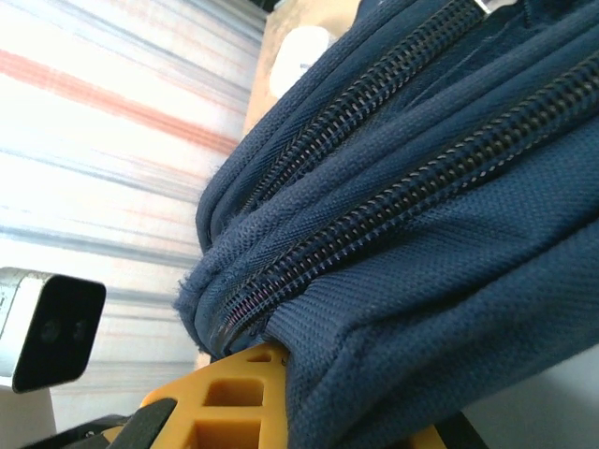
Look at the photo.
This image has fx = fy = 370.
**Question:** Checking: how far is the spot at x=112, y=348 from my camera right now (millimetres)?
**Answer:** Approximately 591 millimetres

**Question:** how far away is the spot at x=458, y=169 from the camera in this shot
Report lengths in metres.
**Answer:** Approximately 0.06 metres

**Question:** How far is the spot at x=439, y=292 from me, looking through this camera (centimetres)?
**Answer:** Approximately 5 centimetres

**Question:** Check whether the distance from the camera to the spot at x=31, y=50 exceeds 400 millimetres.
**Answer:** Yes

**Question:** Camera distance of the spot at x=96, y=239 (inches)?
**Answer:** Approximately 23 inches

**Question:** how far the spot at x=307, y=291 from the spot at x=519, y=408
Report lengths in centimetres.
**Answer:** Approximately 17 centimetres

